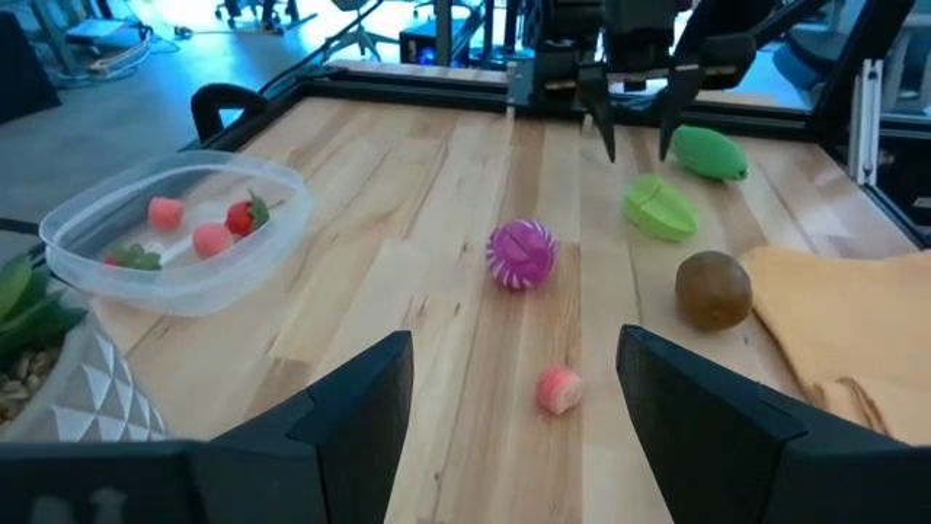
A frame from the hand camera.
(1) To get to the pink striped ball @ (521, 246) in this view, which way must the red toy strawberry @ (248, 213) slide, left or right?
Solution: Right
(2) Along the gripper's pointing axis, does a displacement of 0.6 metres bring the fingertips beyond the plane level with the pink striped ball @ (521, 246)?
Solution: Yep
